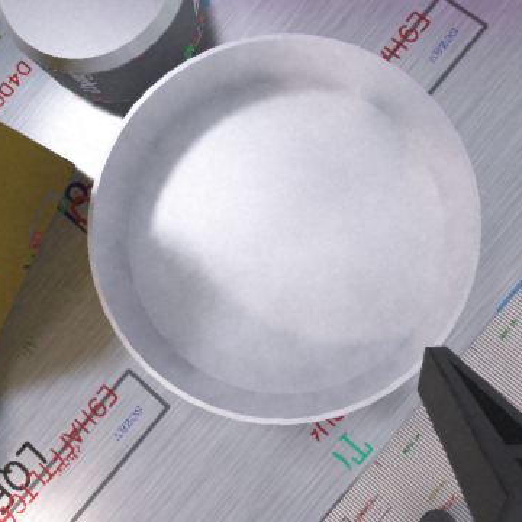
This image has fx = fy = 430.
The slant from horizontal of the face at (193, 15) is 90 deg.
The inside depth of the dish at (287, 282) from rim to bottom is 28mm.
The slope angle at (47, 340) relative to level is 0 deg.
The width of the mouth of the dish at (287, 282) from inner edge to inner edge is 143mm.
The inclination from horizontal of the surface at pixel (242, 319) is 0 deg.
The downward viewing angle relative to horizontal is 82 deg.
